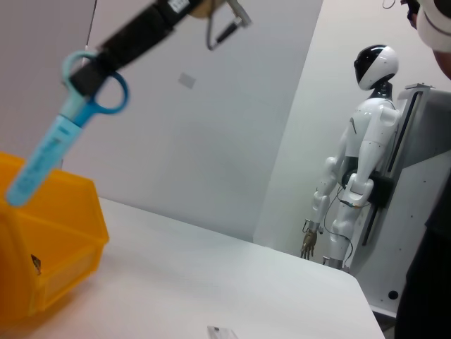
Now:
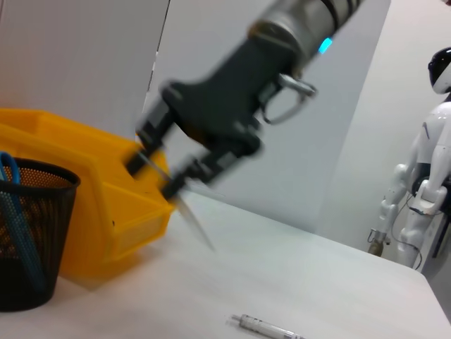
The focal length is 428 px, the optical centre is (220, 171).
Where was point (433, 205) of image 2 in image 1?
[361, 197]
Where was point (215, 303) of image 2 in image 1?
out of view
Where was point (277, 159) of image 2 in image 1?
[215, 169]
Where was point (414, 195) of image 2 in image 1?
[343, 188]
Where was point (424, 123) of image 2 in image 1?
[351, 118]
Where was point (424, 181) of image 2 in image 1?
[353, 174]
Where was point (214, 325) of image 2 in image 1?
out of view
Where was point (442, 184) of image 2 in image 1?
[369, 177]
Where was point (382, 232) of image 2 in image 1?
[316, 222]
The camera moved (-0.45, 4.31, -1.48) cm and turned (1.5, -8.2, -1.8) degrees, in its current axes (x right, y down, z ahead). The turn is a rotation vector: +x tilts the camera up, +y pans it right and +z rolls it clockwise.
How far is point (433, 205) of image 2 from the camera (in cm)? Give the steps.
In image 1: (361, 197)
Lens distortion: small
Corrected for the turn = (361, 197) rotated by (-1.5, 8.2, 1.8) degrees = (432, 216)
Shift in y = 216 - 205 = 11 px
Pixels from centre = 216 - 171 = 45 px
Depth = (focal length * move down - pixels from centre * move ahead) / shift = (428 * 4.31 - 45 * (-1.48)) / 11 = (1844.68 - (-66.6)) / 11 = 1911.28 / 11 = 173.8 cm
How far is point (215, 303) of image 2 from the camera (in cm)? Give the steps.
In image 1: out of view, so can't triangulate
Depth by eye: about 43.8 cm
